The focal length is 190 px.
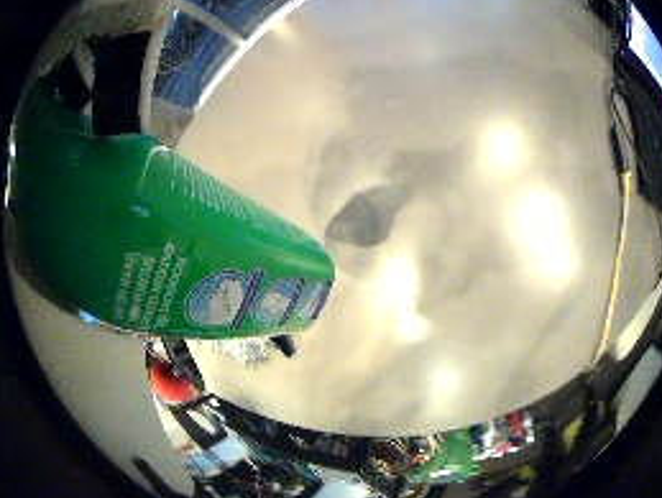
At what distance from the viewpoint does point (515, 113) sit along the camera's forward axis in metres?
0.12

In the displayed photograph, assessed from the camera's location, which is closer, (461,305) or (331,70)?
(461,305)

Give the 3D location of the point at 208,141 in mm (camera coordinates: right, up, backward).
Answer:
(-350, 274, -428)

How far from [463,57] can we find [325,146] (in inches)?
9.29

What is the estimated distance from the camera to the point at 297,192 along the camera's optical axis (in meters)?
0.28

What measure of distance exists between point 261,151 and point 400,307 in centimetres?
33.5

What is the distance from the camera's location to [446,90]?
0.506 feet

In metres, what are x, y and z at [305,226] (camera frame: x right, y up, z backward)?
(-0.037, 0.032, -0.274)

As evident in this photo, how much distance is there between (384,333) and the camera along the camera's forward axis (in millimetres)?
233

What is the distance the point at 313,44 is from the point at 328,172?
0.29m

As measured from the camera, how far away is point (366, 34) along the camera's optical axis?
0.611 ft

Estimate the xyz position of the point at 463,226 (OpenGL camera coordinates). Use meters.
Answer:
(0.139, 0.019, -0.174)

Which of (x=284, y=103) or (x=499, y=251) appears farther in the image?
(x=284, y=103)

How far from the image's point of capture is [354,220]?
236mm

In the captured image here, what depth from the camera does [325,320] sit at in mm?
275

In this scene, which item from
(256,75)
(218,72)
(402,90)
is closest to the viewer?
(402,90)

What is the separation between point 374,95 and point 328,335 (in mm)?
344

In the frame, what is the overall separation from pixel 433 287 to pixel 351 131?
22.1 centimetres

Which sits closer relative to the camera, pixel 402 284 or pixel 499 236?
pixel 499 236

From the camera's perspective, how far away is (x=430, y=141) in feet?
0.58

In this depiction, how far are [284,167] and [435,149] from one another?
0.22 metres

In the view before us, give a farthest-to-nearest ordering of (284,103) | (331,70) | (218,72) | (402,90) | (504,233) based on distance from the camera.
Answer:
(218,72) > (284,103) > (331,70) > (402,90) > (504,233)

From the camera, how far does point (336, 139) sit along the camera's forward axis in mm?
236
